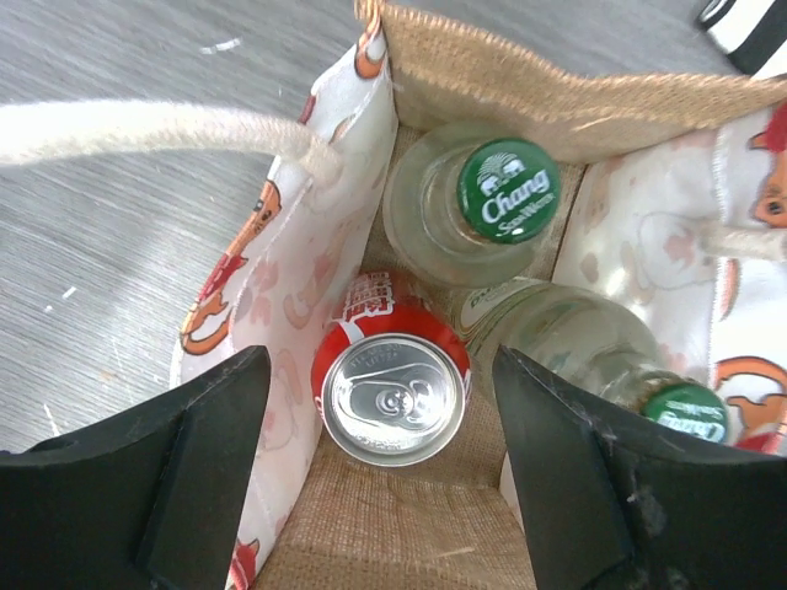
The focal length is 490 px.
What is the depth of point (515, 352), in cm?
14.0
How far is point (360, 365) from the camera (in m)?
0.180
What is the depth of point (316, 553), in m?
0.184
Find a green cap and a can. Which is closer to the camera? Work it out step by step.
Green cap: pixel (509, 178), depth ≈ 12.0 cm
Can: pixel (391, 365), depth ≈ 17.9 cm
Comparison: 12.0 < 17.9
Closer to the camera: green cap
